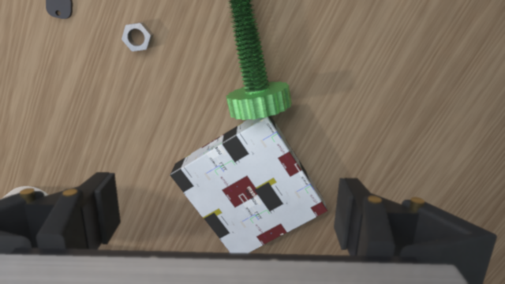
[request] How much approach distance remains between the fingertips and the nut at (129,39), in mm?
[reply] 155 mm
[request] In this image, how far are the gripper's fingertips from the box at (249,185), in mm?
[reply] 151 mm
[request] Does the ray from the fingers go within 17 mm of the bolt at (253,70)?
[reply] No
[request] How far is the point at (418,126) from my fingertips, in mm?
[reply] 223 mm
[request] Which way should I jog the tool to line it up with the nut at (129,39), left or right?
[reply] Left
[request] What's the remaining forward stroke to the bolt at (253,70), in mm?
[reply] 131 mm
